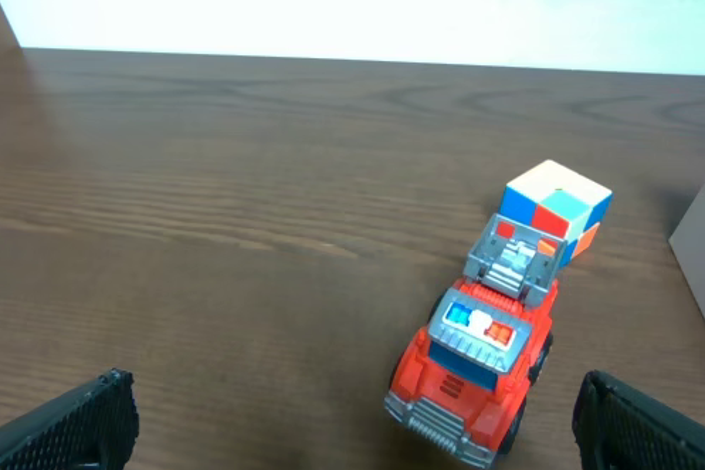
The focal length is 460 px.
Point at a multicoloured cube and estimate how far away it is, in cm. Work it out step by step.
Location: (553, 199)
Opposite edges: (506, 187), (595, 232)
Apparent size = sqrt((595 - 506)^2 + (232 - 187)^2) = 100 px
True size ≈ 6.8 cm
Depth = focal length * true size / apparent size = 460 * 6.8 / 100 = 31.3 cm
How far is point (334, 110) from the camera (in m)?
0.491
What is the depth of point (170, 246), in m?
0.340
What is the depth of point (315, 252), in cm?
33.3
